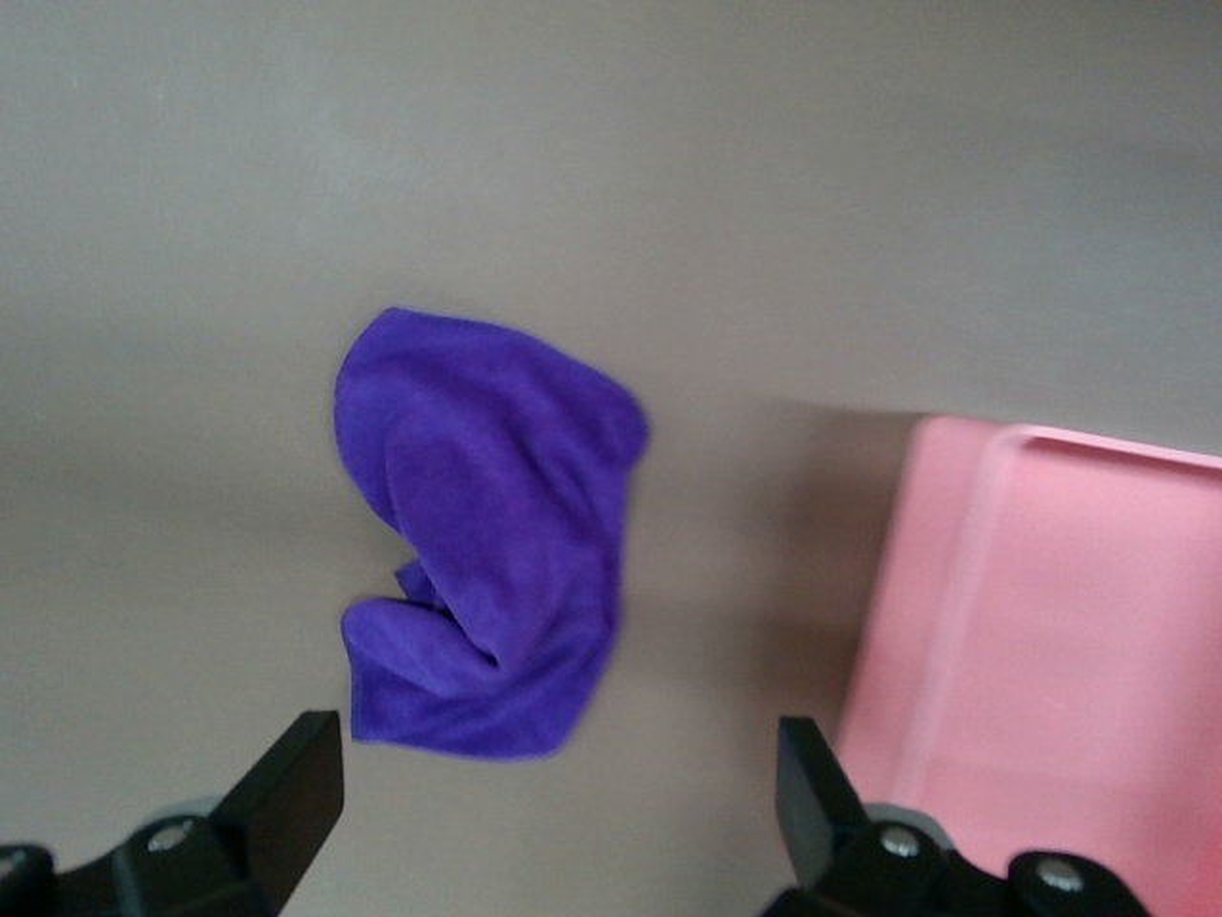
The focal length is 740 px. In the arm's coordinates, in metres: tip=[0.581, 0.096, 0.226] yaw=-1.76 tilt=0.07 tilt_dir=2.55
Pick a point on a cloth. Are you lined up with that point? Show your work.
Cloth: at (489, 447)
Where the gripper would land: (602, 500)
Gap right in the picture ≈ -0.055 m
Gap up in the picture ≈ 0.030 m
Picture right, in the arm's axes = (cos(yaw), sin(yaw)) = (cos(-1.76), sin(-1.76)) = (-0.188, -0.982)
Picture up, in the arm's axes = (-sin(yaw), cos(yaw)) = (0.982, -0.188)
Move = gap right × picture right + gap up × picture up = -0.055 × (-0.188, -0.982) + 0.030 × (0.982, -0.188) = (0.040, 0.048) m
Target = tip + move = (0.581, 0.096) + (0.040, 0.048) = (0.621, 0.144) m
Length of the move = √(0.040² + 0.048²) = 0.062 m
Lined up (within 0.02 m)? 0.062 ≥ 0.02, so no
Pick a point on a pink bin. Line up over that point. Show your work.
Pink bin: at (1037, 696)
Where the gripper would land: (602, 500)
Gap right in the picture ≈ 0.241 m
Gap up in the picture ≈ -0.116 m
Picture right, in the arm's axes = (cos(yaw), sin(yaw)) = (cos(-1.76), sin(-1.76)) = (-0.188, -0.982)
Picture up, in the arm's axes = (-sin(yaw), cos(yaw)) = (0.982, -0.188)
Move = gap right × picture right + gap up × picture up = 0.241 × (-0.188, -0.982) + (-0.116) × (0.982, -0.188) = (-0.159, -0.215) m
Target = tip + move = (0.581, 0.096) + (-0.159, -0.215) = (0.422, -0.119) m
Length of the move = √((-0.159)² + (-0.215)²) = 0.267 m
Lined up before the move (within 0.02 m)? 0.267 ≥ 0.02, so no
